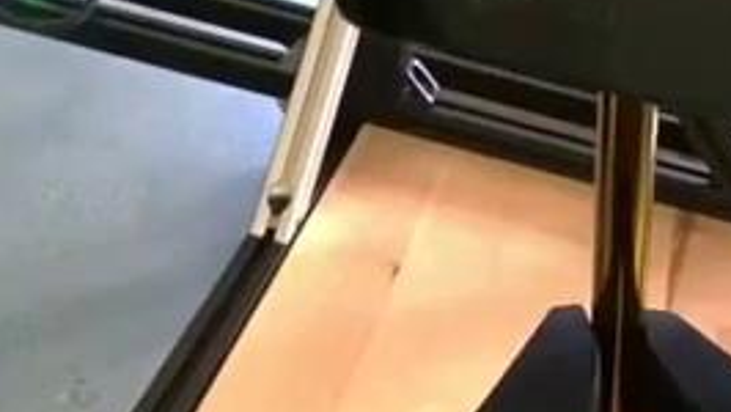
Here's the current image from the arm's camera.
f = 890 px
the point at (441, 383) depth	38.8 centimetres
farther from lens, the point at (399, 146) or the point at (94, 108)	the point at (94, 108)
distance the point at (399, 146) to the point at (12, 108)	151.5 centimetres
true distance the point at (421, 15) to the point at (441, 383)	32.5 centimetres
the point at (56, 218) depth estimate	163.8 centimetres
the point at (350, 259) z-depth	44.1 centimetres
camera-to-point at (12, 108) distance	185.3 centimetres
